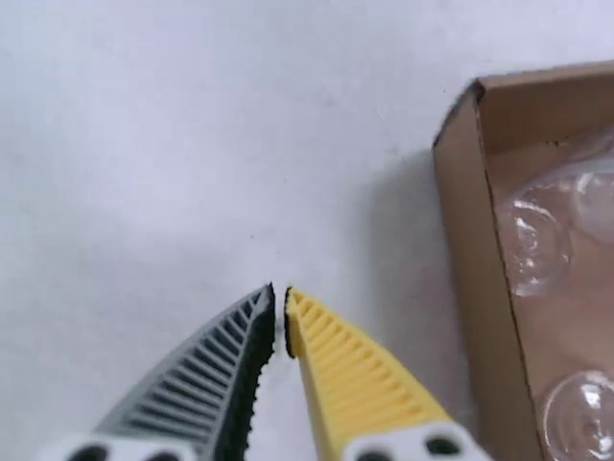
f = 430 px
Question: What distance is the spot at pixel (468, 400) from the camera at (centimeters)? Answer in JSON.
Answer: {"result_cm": 15.9}

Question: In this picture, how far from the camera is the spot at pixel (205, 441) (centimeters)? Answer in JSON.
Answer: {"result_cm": 7.6}

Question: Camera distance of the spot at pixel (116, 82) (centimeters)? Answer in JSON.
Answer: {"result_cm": 18.2}

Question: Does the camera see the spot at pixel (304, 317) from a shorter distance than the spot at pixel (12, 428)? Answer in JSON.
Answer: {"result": true}

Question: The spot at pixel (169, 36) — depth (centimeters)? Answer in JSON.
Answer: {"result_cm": 18.6}

